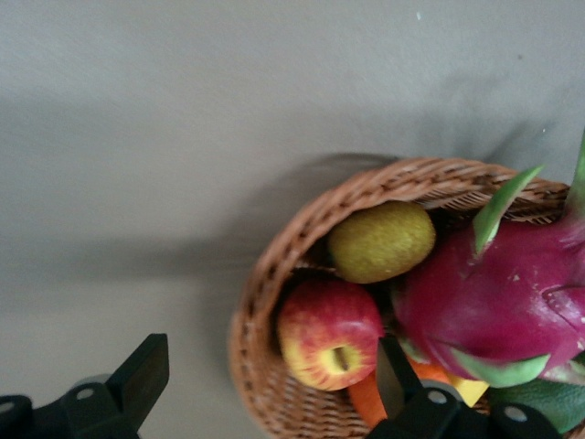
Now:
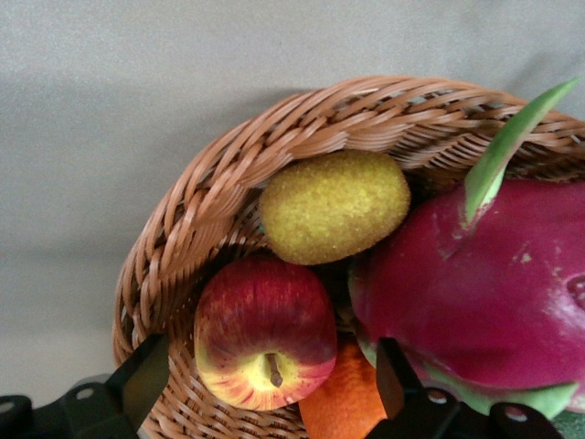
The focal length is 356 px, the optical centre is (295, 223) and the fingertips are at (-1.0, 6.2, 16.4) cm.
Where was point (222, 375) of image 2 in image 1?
[307, 363]
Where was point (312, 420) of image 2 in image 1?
[362, 399]
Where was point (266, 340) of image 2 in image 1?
[339, 338]
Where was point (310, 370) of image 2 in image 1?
[367, 359]
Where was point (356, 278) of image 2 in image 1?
[397, 292]
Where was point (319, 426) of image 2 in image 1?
[368, 403]
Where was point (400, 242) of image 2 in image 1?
[430, 267]
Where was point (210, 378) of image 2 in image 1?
[298, 366]
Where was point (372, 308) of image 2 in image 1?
[410, 313]
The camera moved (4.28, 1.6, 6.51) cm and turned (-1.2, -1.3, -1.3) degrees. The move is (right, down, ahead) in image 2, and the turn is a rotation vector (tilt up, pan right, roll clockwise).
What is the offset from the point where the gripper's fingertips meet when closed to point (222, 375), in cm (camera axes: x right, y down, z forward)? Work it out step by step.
Match in image 1: (307, 363)
Lens distortion: small
Corrected for the turn = (307, 363) rotated by (1.2, 1.3, 1.3) degrees = (312, 355)
Parallax in x = 312 - 222 = 90 px
Pixels from centre = 312 - 295 = 17 px
Depth = (focal length · move right - pixels from centre · move ahead) / parallax = (356 · 4.28 - 17 · 6.51) / 90 = (1523.68 - 110.67) / 90 = 1413.01 / 90 = 15.7 cm
Right of the camera = (x - centre x) · depth / focal length = (222 - 295) · 15.7 / 356 = -3.2 cm
Down from the camera = (y - centre y) · depth / focal length = (375 - 223) · 15.7 / 356 = 6.7 cm
From the fingertips = (right, down, depth) - fingertips = (-3.2, 6.7, 15.7) - (-1.0, 6.2, 16.4) = (-2.2, 0.5, -0.7) cm
Would closing now pinch that exact spot? maybe
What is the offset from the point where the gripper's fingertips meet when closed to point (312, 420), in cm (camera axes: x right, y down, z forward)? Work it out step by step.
Match in image 1: (362, 399)
Lens distortion: small
Corrected for the turn = (362, 399) rotated by (1.2, 1.3, 1.3) degrees = (366, 392)
Parallax in x = 366 - 312 = 54 px
Pixels from centre = 366 - 295 = 71 px
Depth = (focal length · move right - pixels from centre · move ahead) / parallax = (356 · 4.28 - 71 · 6.51) / 54 = (1523.68 - 462.21) / 54 = 1061.47 / 54 = 19.7 cm
Right of the camera ≈ 0.9 cm
Down from the camera ≈ 11.1 cm
From the fingertips = (right, down, depth) - fingertips = (0.9, 11.1, 19.7) - (-1.0, 6.2, 16.4) = (1.9, 4.9, 3.3) cm
Would closing now pinch that exact spot? no
